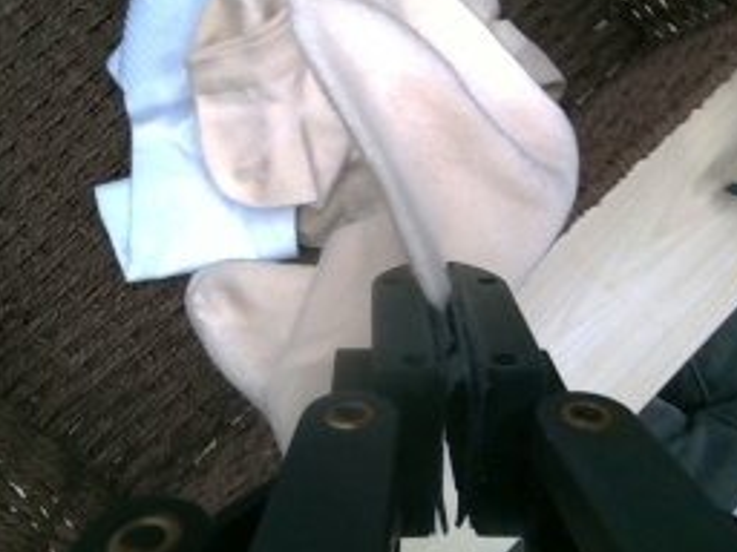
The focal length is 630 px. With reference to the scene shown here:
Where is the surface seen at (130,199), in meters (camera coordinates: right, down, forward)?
(-0.111, -0.036, 0.291)

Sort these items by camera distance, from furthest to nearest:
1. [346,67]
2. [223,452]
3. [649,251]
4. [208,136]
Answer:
[649,251], [223,452], [208,136], [346,67]

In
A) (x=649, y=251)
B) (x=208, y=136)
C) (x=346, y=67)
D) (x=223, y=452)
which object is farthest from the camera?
(x=649, y=251)

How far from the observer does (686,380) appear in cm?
53.0

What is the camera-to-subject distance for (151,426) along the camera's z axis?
1.014 ft

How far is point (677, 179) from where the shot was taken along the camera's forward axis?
0.369 metres

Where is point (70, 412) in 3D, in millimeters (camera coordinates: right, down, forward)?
(-144, 66, 302)

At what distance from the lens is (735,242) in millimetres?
380

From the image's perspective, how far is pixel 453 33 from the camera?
156mm

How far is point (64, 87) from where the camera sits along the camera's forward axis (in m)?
0.296

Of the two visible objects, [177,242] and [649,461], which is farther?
[177,242]

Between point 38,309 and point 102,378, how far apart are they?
0.146ft

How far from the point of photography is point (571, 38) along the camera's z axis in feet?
1.131

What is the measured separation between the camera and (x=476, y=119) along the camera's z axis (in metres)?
0.139

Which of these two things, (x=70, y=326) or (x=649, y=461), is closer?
(x=649, y=461)

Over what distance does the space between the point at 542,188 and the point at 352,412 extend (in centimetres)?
9.6

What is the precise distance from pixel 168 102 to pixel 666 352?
31.2 cm

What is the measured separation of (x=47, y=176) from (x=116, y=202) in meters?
0.038

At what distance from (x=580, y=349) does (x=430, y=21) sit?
0.256 meters

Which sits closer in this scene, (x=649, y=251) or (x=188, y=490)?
(x=188, y=490)

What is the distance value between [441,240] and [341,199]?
7.23 inches

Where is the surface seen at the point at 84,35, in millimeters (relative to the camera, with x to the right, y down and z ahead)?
(-135, -115, 297)

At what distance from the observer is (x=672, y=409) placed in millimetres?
517
